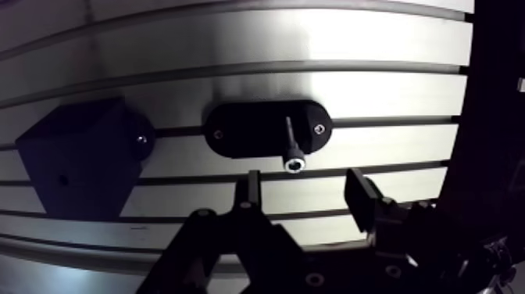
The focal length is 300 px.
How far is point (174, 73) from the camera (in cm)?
23.4
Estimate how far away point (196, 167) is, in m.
0.268
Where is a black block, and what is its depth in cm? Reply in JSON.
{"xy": [73, 164], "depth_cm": 18.6}
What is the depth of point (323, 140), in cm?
23.9
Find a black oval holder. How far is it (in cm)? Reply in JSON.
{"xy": [266, 129], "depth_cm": 22.9}
